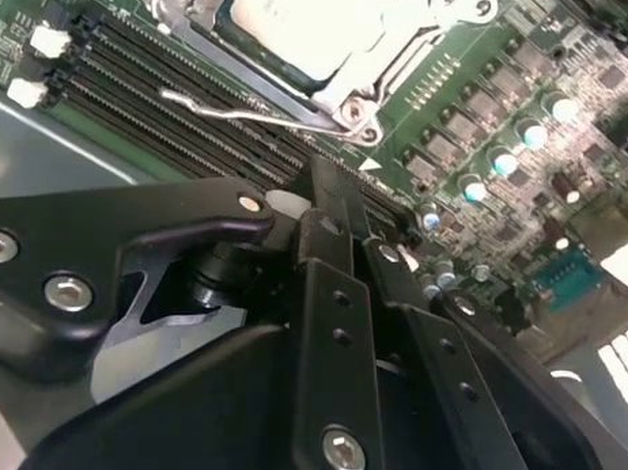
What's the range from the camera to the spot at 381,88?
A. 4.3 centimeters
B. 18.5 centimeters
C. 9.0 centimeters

B. 18.5 centimeters

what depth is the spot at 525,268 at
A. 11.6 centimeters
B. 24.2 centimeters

B. 24.2 centimeters

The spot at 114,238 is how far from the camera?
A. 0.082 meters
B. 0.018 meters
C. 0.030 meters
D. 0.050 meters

A. 0.082 meters

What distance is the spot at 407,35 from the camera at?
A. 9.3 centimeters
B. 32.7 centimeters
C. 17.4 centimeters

C. 17.4 centimeters

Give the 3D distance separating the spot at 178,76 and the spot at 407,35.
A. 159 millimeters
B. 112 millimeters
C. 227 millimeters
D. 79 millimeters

D. 79 millimeters

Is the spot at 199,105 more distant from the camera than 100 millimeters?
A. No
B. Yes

B. Yes

